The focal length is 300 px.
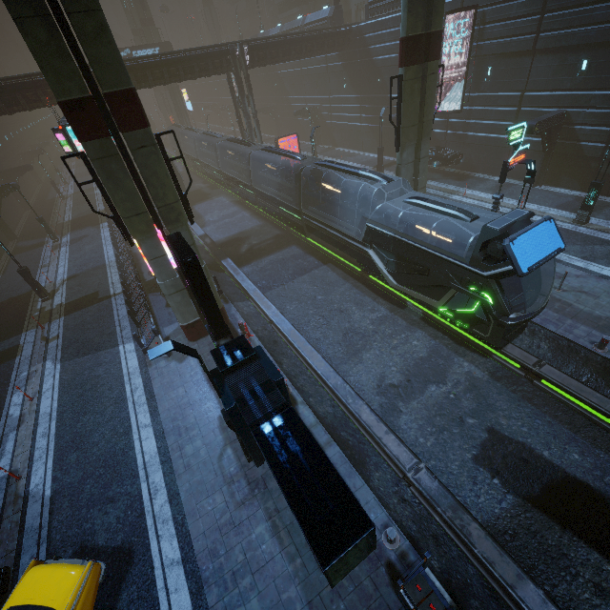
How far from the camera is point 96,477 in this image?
34.7 ft

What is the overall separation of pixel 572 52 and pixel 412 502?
27373 mm

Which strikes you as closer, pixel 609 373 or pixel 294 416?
pixel 294 416

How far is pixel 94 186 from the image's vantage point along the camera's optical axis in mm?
45312

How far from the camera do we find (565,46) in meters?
19.0

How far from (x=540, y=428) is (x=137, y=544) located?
13.6 metres

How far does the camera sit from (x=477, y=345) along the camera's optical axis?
44.8ft

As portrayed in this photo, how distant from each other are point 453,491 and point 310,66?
47.9 meters

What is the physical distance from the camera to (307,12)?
52.8 metres

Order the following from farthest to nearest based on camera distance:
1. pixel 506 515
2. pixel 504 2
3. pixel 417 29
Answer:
1. pixel 504 2
2. pixel 417 29
3. pixel 506 515

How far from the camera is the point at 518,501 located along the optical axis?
30.2 feet

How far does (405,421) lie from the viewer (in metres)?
11.6

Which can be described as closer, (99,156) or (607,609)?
(607,609)

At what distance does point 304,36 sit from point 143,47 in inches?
1167

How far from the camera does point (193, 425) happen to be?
1162 centimetres

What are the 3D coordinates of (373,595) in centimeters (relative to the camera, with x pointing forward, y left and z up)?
(732, -164, -697)

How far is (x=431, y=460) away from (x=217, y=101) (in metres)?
84.3

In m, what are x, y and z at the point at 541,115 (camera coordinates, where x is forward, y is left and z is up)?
(21.52, -16.71, 13.35)

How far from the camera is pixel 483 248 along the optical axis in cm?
1091

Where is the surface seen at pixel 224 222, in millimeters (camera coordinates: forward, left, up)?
(29812, 7872, 8059)

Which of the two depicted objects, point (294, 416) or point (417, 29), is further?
point (417, 29)

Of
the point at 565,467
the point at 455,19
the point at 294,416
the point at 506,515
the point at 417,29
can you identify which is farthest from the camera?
the point at 455,19

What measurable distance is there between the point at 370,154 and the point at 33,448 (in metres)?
38.9
